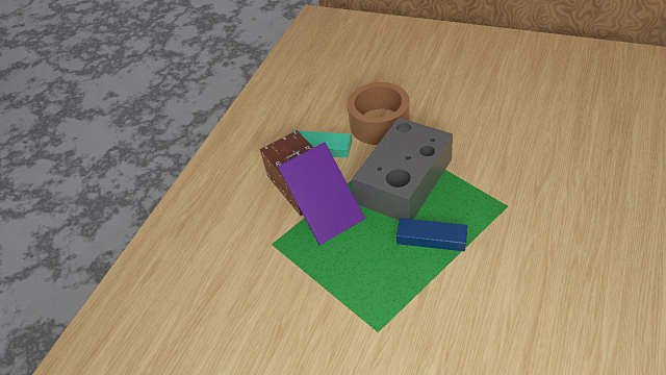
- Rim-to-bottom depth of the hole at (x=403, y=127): 0.7 centimetres
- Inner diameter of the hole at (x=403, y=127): 2.2 centimetres
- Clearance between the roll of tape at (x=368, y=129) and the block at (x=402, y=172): 0.8 centimetres
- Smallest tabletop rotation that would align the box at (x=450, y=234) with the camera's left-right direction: 13°
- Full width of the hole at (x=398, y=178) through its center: 3.5 centimetres
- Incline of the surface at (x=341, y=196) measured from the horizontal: 43°
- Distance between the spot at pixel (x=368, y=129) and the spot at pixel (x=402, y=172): 12.4 centimetres
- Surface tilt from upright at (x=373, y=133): 0°
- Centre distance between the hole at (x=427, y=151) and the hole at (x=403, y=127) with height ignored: 6.1 centimetres
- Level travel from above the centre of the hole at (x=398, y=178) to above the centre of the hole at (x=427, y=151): 6.7 centimetres
